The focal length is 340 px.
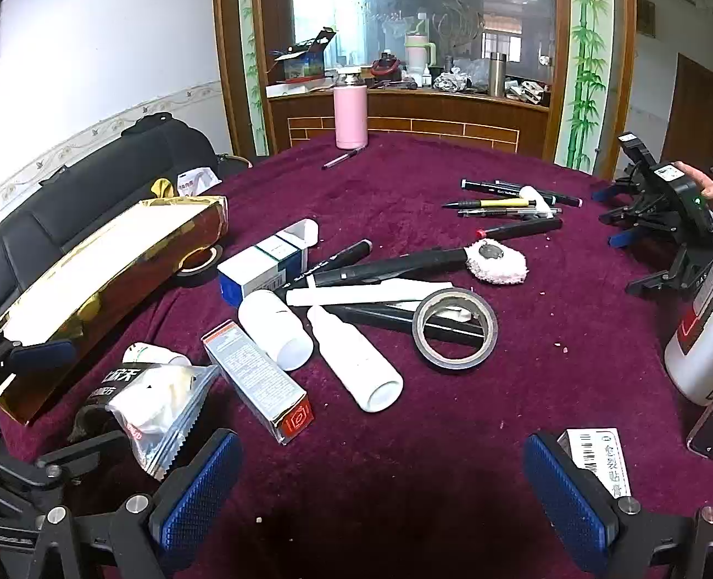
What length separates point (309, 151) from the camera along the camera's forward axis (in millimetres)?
679

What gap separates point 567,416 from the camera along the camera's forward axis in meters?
0.181

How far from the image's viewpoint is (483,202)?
416 mm

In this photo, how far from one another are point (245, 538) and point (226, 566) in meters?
0.022

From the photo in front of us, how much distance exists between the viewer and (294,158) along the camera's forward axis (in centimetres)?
64.8

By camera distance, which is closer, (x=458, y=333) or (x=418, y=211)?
(x=458, y=333)

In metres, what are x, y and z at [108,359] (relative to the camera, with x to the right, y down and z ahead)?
(-0.237, 0.056, 0.251)

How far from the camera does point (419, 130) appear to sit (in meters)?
1.179

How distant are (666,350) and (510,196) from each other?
1.054 feet

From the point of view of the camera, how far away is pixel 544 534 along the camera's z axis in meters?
0.123

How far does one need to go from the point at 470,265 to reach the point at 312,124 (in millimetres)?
1313

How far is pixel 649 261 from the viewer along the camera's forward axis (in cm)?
32.0

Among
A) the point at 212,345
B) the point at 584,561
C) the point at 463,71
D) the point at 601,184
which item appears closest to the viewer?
the point at 584,561

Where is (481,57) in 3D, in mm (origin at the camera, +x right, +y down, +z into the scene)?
(469, -960, 1059)

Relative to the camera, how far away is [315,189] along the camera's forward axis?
50.2 centimetres

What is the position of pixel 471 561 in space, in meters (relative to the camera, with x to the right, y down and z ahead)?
(0.056, 0.134, 0.120)

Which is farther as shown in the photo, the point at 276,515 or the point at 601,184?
the point at 601,184

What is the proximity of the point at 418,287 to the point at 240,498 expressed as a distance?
0.199m

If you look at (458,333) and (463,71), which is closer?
(458,333)

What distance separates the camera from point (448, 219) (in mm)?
397

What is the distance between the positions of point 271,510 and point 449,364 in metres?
0.141

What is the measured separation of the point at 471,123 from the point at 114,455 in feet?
4.328

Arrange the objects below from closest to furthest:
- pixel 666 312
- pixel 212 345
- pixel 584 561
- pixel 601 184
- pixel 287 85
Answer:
pixel 584 561, pixel 212 345, pixel 666 312, pixel 601 184, pixel 287 85
